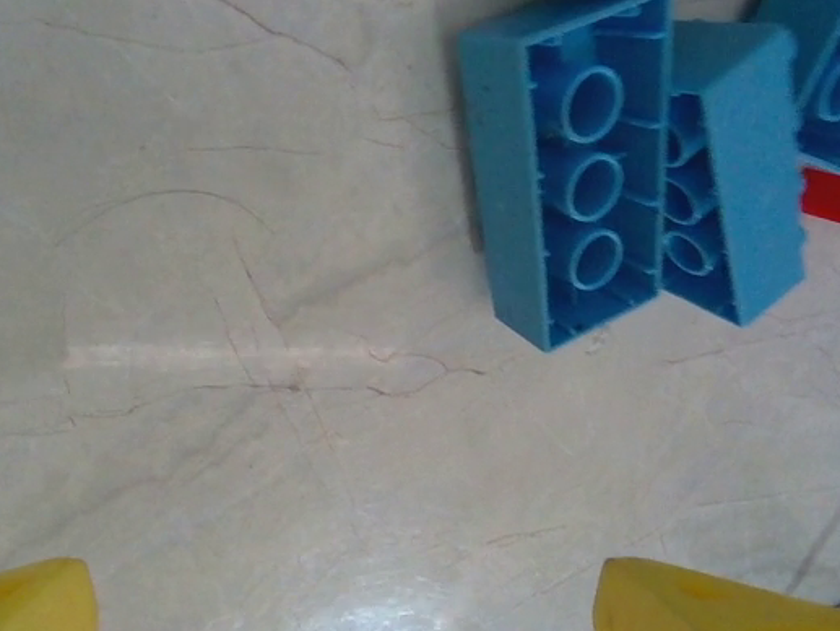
Prompt: How far ahead of your fingertips is the blue studded plastic brick @ 567,72, counting only the way the gripper faces?
a. 51 millimetres
b. 25 millimetres
Response: a. 51 millimetres

Prompt: lateral delta fingertips to the blue studded plastic brick @ 567,72
a. left 39 millimetres
b. right 39 millimetres
Response: b. right 39 millimetres

Prompt: For pointing straight at the blue studded plastic brick @ 567,72, is the needed shift up or down in the camera frame?
a. down
b. up
Response: b. up

